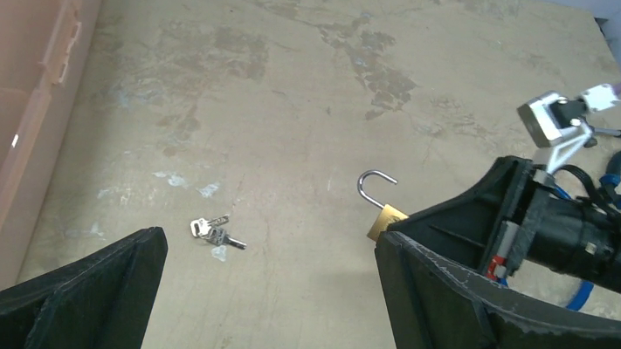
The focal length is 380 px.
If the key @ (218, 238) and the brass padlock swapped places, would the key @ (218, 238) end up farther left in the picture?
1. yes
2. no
2
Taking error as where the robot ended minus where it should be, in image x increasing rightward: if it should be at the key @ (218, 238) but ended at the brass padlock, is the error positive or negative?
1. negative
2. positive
2
